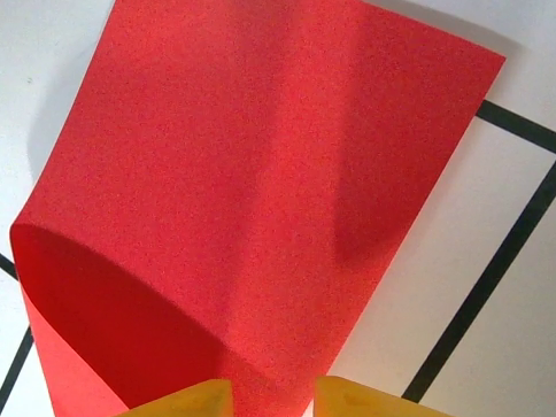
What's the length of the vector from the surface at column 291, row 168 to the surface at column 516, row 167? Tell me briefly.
~0.049 meters
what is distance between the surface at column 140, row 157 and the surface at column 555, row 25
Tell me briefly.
They're about 0.101 meters apart.
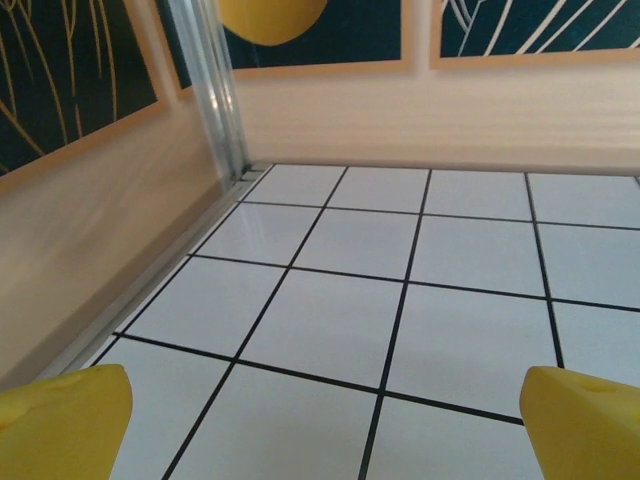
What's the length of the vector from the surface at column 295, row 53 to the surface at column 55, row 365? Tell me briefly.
~0.403 meters
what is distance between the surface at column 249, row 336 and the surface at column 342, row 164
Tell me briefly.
They're about 0.313 meters apart.
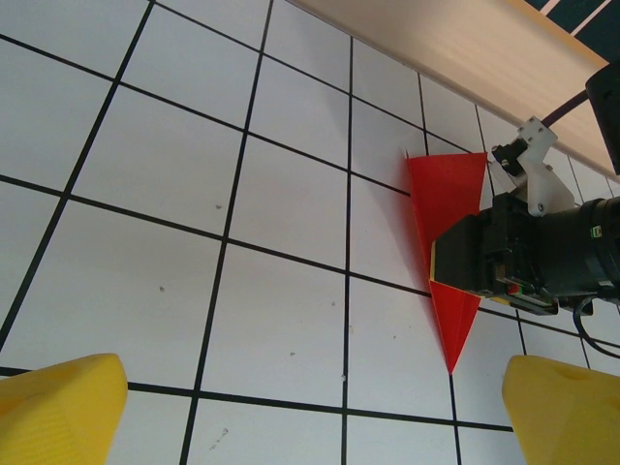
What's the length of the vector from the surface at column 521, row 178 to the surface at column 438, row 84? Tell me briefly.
~0.258 meters
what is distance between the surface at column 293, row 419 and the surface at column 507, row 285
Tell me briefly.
They're about 0.165 meters apart.
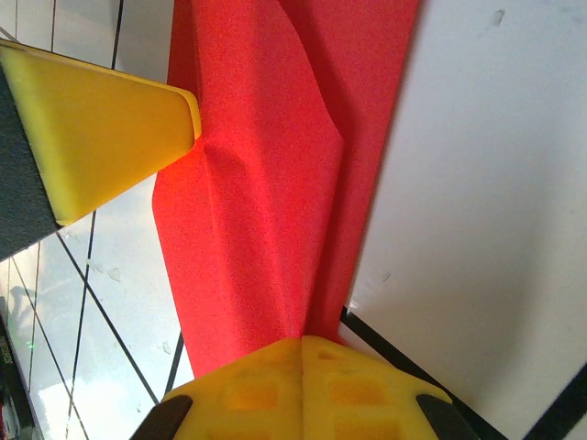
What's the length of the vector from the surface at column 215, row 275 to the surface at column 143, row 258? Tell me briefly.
~0.058 meters
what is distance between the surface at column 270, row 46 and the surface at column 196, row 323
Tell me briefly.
They're about 0.094 meters apart.
